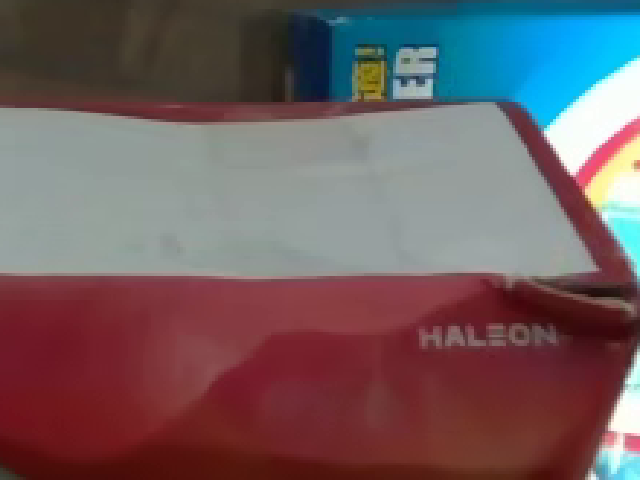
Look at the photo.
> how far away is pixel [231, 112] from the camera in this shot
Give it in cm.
7.9 centimetres
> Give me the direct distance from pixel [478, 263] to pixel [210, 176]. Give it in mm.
19 millimetres
